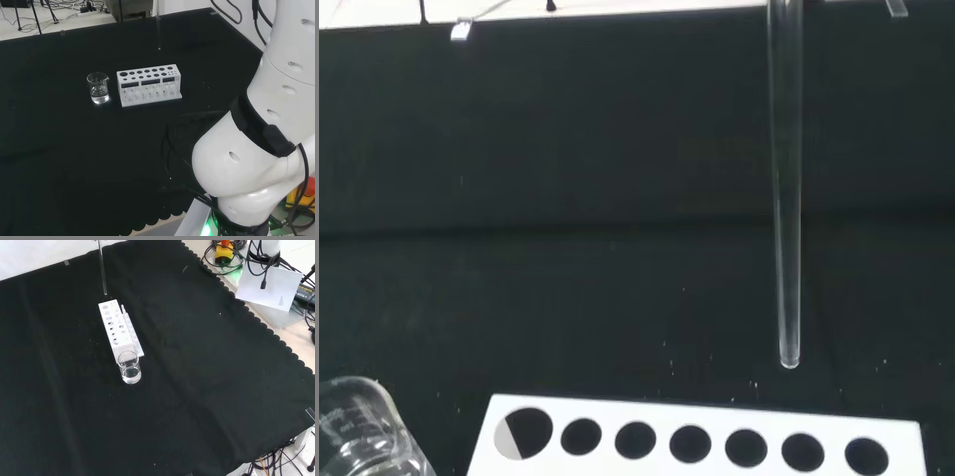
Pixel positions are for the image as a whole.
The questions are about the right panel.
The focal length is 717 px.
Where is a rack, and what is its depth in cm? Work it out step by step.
Position in the image: (702, 441)
Edge pixels: (480, 435), (920, 435)
Size in pixels = 920 - 480 = 440 px
Actual size ~ 23.0 cm
Depth = focal length * actual size / size in pixels = 717 * 23.0 / 440 = 37.5 cm
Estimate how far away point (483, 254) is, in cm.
58.0
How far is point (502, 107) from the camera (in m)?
0.719
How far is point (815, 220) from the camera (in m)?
0.599
